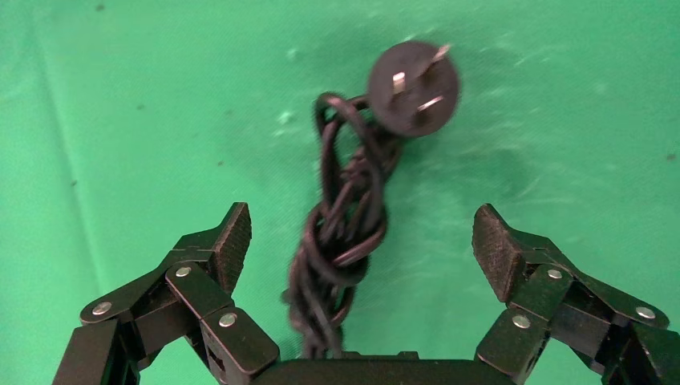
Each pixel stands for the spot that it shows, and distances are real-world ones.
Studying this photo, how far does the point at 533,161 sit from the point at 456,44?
75mm

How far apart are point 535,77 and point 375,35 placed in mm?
84

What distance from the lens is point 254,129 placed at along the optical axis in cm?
20.6

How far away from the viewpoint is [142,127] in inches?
8.52

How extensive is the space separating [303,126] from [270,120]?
0.065ft

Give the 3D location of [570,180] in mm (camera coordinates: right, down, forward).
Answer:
(125, -9, 188)

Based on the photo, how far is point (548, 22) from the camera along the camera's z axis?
166 millimetres

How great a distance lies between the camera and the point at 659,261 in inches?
7.57

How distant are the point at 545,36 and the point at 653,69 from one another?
0.053m

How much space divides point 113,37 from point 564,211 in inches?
10.93

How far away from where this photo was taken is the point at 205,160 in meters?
0.216

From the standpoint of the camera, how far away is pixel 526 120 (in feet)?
0.598

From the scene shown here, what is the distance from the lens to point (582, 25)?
165 millimetres

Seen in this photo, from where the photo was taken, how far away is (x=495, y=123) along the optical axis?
185 mm

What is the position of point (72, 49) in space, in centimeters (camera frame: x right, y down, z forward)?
(-16.3, -8.9, 20.9)

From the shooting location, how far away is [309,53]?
0.616 ft

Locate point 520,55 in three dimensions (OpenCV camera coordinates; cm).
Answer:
(8.9, -7.0, 17.3)

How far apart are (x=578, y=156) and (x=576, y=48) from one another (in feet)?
0.177
